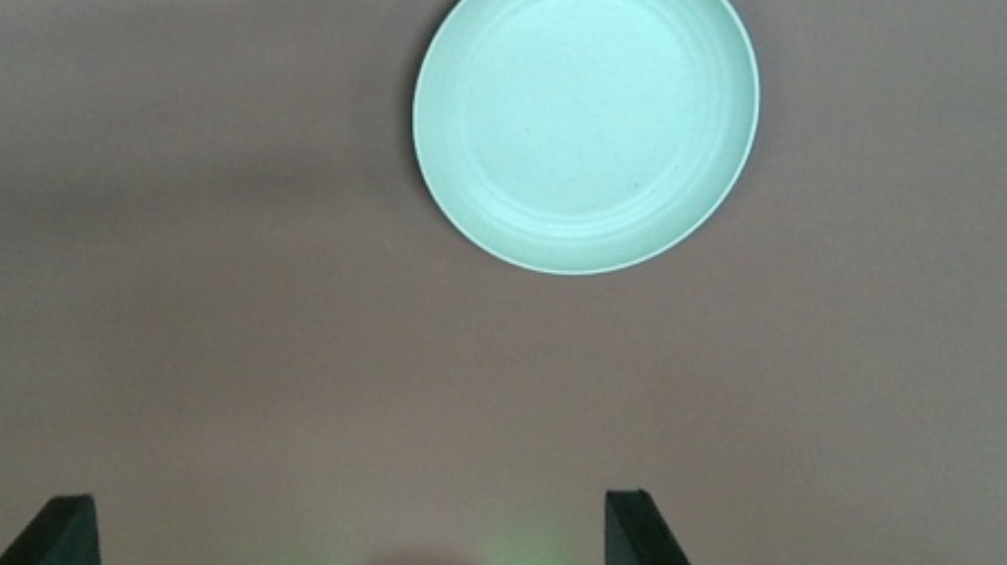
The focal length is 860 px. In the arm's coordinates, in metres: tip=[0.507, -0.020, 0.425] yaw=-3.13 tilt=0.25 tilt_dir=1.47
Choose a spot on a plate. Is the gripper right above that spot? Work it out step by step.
Plate: at (588, 87)
Spot straight below the gripper: (401, 57)
Error right in the picture ≈ 0.123 m
Error up in the picture ≈ -0.019 m
Picture right, in the arm's axes = (cos(yaw), sin(yaw)) = (cos(-3.13), sin(-3.13)) = (-1.000, -0.012)
Picture up, in the arm's axes = (-sin(yaw), cos(yaw)) = (0.012, -1.000)
Move = error right × picture right + error up × picture up = 0.123 × (-1.000, -0.012) + (-0.019) × (0.012, -1.000) = (-0.123, 0.018) m
Target = tip + move = (0.507, -0.020) + (-0.123, 0.018) = (0.384, -0.002) m
Length of the move = √((-0.123)² + 0.018²) = 0.124 m
Lined up (within 0.02 m)? 0.124 ≥ 0.02, so no
